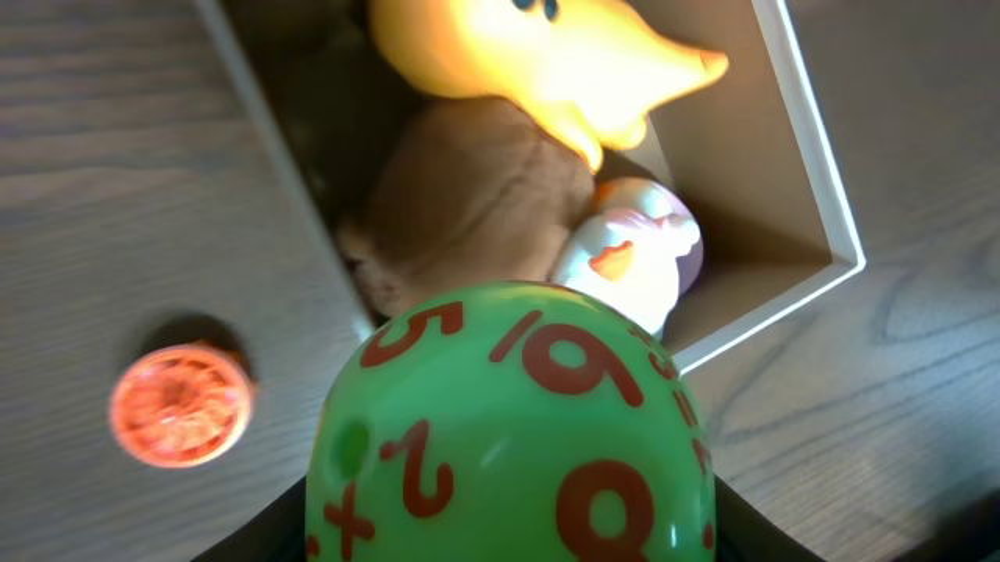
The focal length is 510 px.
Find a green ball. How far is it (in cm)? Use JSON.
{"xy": [508, 450], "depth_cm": 6.0}
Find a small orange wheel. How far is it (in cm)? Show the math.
Position in the image: (182, 398)
Edge pixels: (181, 345), (181, 467)
Span in pixels = 467 - 345 = 122 px
Real span ≈ 5.2 cm
Depth = focal length × real span / span in pixels = 510 × 5.2 / 122 = 21.7 cm
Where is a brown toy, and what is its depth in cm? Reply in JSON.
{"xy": [474, 211], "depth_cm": 17.9}
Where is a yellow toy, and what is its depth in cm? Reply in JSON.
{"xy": [567, 55], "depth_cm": 20.1}
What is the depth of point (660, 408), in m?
0.068
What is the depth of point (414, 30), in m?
0.192
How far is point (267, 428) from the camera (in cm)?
24.2
